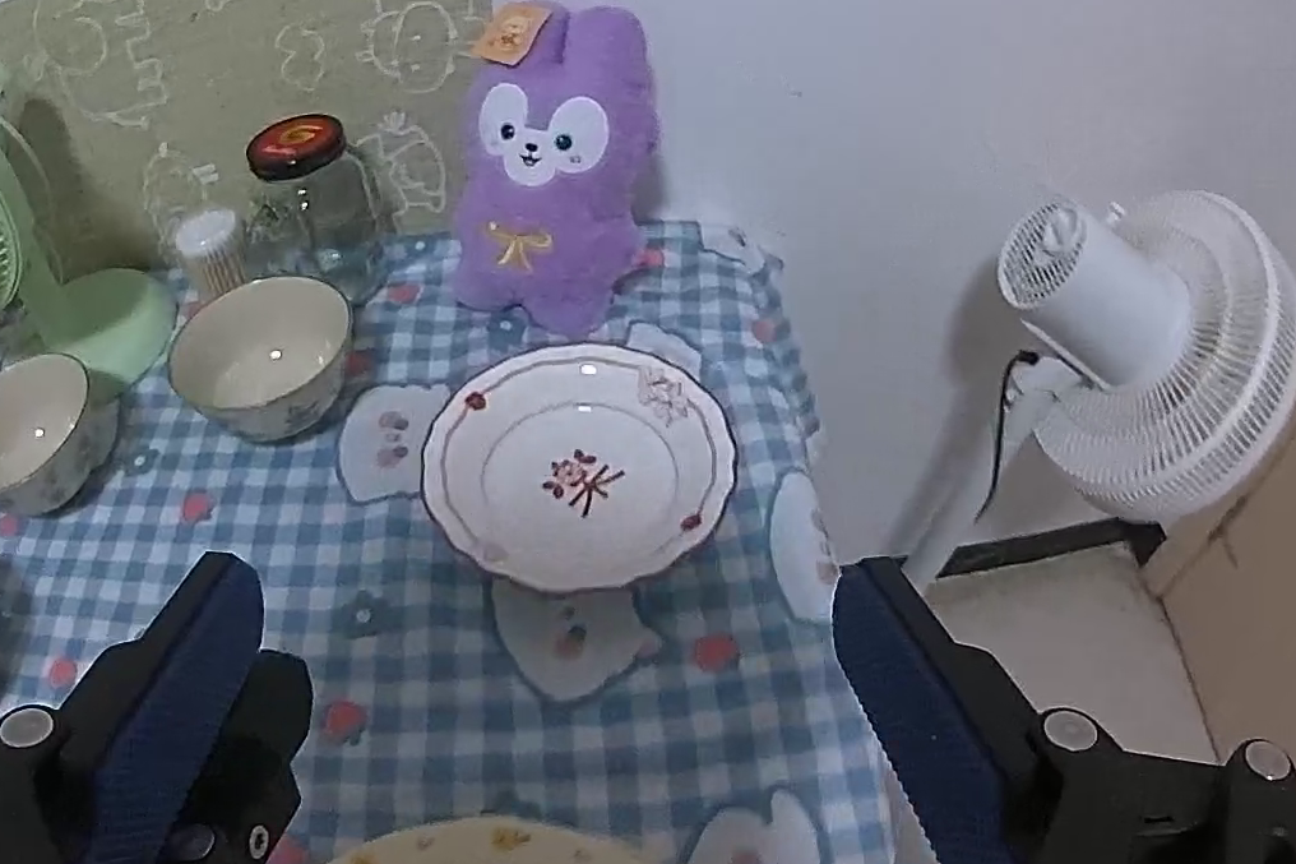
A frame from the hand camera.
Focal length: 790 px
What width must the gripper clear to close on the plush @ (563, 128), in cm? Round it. 12
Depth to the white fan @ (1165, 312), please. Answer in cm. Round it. 47
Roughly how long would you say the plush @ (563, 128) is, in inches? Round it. 9
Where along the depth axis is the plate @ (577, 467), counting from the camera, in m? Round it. 0.46
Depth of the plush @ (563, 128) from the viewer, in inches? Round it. 19
